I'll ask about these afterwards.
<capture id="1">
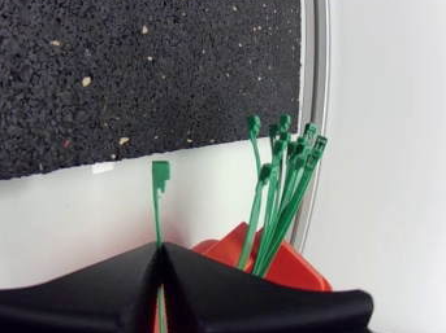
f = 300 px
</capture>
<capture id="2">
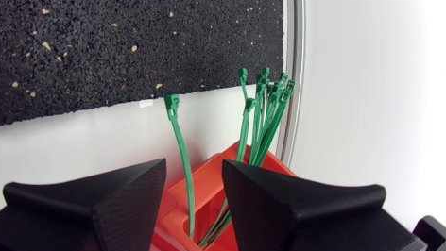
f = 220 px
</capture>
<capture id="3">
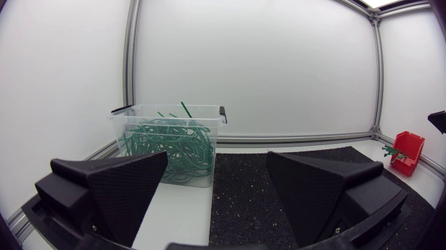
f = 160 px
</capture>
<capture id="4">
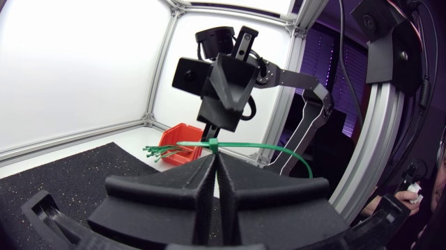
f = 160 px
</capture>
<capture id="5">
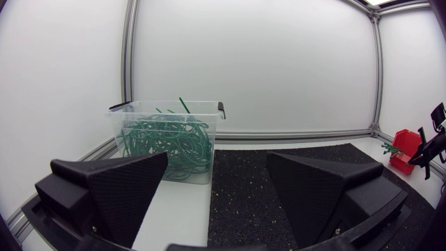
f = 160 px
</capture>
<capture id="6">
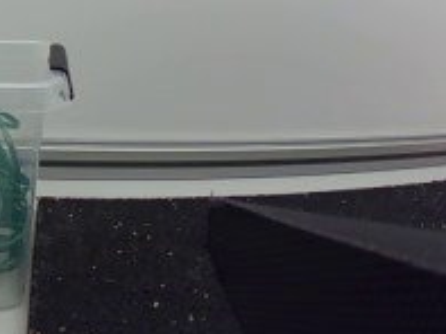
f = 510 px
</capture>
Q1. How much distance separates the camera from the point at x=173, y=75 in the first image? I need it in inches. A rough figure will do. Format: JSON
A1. {"estimate_in": 7}

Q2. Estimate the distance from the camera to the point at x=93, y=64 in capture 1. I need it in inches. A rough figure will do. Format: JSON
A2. {"estimate_in": 5}

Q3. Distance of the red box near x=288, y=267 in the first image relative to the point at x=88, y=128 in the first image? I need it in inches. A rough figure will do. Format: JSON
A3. {"estimate_in": 6}

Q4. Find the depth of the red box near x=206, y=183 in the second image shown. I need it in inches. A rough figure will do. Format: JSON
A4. {"estimate_in": 7}

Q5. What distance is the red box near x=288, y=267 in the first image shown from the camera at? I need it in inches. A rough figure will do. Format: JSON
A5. {"estimate_in": 8}

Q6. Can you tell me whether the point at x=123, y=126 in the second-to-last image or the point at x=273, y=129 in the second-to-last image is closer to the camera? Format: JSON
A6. {"estimate": "point at x=123, y=126 in the second-to-last image"}

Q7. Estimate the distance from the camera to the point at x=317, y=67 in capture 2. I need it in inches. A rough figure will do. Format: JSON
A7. {"estimate_in": 19}

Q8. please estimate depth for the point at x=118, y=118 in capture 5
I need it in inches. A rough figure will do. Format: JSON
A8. {"estimate_in": 12}

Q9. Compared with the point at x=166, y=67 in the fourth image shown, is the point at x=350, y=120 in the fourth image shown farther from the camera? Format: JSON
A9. {"estimate": true}

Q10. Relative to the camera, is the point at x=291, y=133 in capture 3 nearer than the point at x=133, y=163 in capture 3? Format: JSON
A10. {"estimate": false}

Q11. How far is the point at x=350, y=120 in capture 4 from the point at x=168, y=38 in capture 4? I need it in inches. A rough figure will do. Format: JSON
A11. {"estimate_in": 111}

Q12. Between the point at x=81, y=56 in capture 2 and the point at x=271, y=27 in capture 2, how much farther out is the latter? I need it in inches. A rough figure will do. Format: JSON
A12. {"estimate_in": 9}

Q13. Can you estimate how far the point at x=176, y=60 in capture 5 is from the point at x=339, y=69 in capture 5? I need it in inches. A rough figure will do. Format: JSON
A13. {"estimate_in": 30}

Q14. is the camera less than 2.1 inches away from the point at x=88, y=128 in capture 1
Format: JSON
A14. {"estimate": false}

